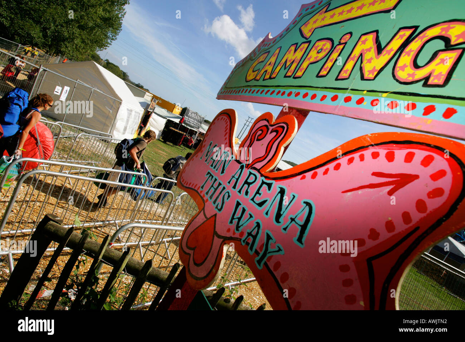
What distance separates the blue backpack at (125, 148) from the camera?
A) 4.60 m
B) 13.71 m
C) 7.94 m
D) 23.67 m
A)
